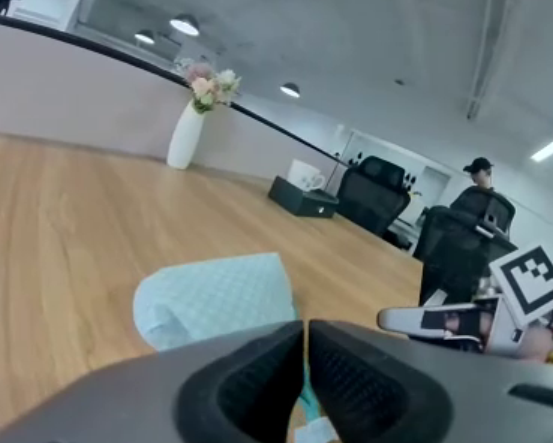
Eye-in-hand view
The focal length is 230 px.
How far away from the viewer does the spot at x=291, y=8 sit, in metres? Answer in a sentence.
The spot at x=291, y=8 sits about 3.031 metres away.
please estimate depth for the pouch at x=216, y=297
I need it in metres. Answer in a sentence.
The pouch at x=216, y=297 sits about 0.185 metres away.
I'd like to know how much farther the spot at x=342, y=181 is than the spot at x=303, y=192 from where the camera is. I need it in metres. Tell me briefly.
About 0.928 metres.
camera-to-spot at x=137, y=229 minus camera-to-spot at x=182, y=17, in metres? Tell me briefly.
Estimated -2.442 metres.
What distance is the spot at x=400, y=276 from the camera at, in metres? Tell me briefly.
Estimated at 0.556 metres.
